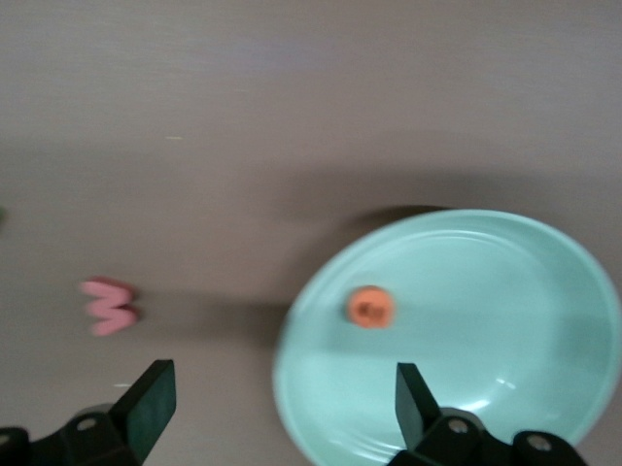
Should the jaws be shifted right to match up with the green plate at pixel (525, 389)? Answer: Yep
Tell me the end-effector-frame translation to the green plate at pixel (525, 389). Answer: Right by 15.0 cm, down by 5.1 cm and forward by 7.3 cm
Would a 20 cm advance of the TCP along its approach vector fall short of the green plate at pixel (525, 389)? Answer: Nope
